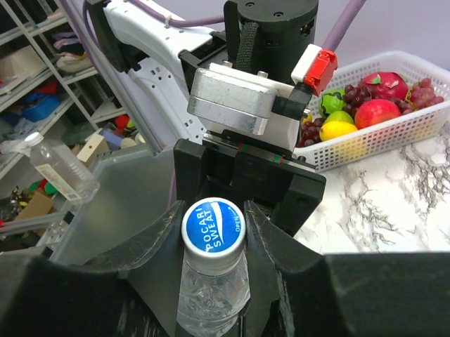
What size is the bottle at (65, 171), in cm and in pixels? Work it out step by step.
Actual size ~ 23.4 cm
Edges: (29, 135), (92, 198)
Size in pixels = sqrt((92 - 29)**2 + (198 - 135)**2) = 89 px
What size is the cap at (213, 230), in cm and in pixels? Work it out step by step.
Actual size ~ 3.5 cm
Edges: (213, 197), (213, 274)
Size in pixels = 274 - 197 = 77 px
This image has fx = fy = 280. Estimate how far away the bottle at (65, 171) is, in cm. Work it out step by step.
Depth = focal length * actual size / size in pixels = 280 * 23.4 / 89 = 73.6 cm
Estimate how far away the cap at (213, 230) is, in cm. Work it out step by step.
Depth = focal length * actual size / size in pixels = 280 * 3.5 / 77 = 12.7 cm
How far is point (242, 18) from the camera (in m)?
0.189
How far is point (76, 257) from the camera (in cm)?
66.2
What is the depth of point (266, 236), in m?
0.093
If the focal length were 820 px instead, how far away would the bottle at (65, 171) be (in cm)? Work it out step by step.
Depth = focal length * actual size / size in pixels = 820 * 23.4 / 89 = 215.6 cm
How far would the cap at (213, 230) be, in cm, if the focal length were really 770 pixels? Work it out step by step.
Depth = focal length * actual size / size in pixels = 770 * 3.5 / 77 = 35.0 cm
